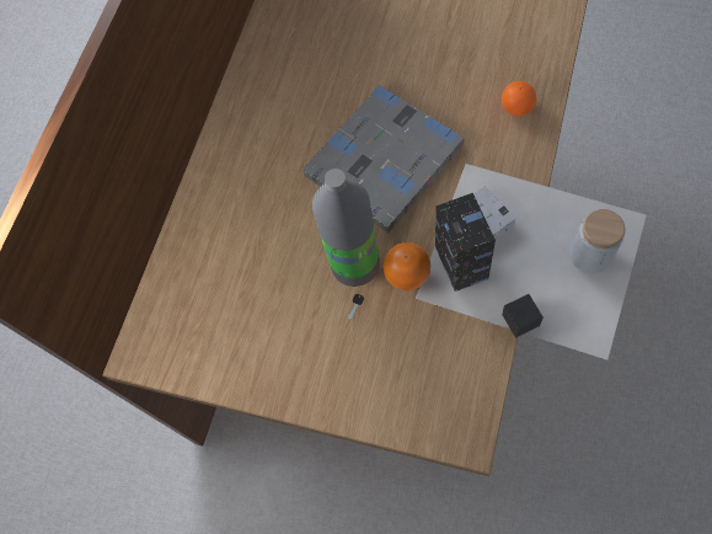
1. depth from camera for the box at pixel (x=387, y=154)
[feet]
4.7 feet
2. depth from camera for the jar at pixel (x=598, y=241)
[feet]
4.0 feet
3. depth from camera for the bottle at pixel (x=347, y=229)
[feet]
3.8 feet
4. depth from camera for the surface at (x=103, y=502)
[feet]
6.2 feet
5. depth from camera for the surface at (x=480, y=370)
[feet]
4.2 feet
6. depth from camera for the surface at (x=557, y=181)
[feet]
7.0 feet
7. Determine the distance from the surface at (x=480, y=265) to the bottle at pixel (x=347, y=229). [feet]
0.8 feet
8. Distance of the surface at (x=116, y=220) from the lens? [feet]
4.2 feet
